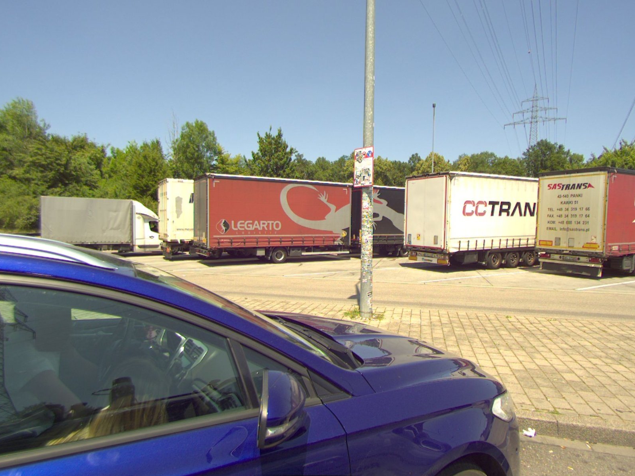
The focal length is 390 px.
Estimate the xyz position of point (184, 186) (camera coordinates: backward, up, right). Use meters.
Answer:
(-20.01, 2.52, -6.82)

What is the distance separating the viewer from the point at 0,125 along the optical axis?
4350 cm

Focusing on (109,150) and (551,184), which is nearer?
(551,184)

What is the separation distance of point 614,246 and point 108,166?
46.1 metres

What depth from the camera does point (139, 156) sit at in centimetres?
3775

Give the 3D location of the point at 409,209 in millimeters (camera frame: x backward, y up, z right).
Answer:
(-17585, 1230, 4136)

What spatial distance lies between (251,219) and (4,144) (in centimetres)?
4119

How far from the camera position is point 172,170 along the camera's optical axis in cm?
4465

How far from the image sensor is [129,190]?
37.0 meters

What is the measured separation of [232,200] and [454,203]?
9653mm

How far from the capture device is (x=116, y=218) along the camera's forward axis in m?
21.8

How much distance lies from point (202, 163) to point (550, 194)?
33.0m

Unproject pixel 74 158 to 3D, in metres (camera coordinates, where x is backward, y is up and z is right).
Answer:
(-39.07, 7.66, -24.38)

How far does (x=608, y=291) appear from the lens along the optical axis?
37.3ft

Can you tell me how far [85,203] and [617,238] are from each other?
24.8m

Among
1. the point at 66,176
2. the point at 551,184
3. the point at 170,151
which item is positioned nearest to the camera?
the point at 551,184

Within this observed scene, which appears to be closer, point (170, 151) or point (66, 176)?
point (66, 176)

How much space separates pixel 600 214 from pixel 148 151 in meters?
36.6

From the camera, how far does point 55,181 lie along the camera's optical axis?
36259mm

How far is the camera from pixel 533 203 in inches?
632

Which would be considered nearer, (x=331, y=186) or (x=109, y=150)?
(x=331, y=186)

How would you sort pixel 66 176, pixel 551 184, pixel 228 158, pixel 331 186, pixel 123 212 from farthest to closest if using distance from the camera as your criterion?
pixel 228 158 → pixel 66 176 → pixel 123 212 → pixel 331 186 → pixel 551 184

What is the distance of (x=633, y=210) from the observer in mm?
15547
